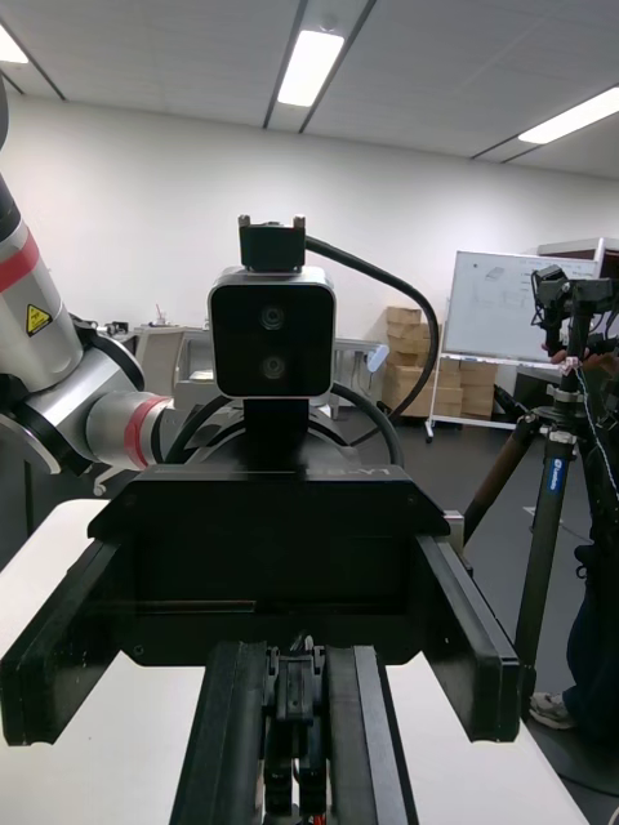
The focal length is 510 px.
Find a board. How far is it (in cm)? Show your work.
Location: (489, 304)
Edge pixels: (513, 360), (525, 256)
Size in the image = √((525 − 513)² + (360 − 256)²) = 105 px
True size ≈ 86.9 cm
Depth = focal length × true size / size in the image = 510 × 86.9 / 105 = 422.1 cm
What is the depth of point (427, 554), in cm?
14.7
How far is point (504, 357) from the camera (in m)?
4.381
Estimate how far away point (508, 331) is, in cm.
433.5
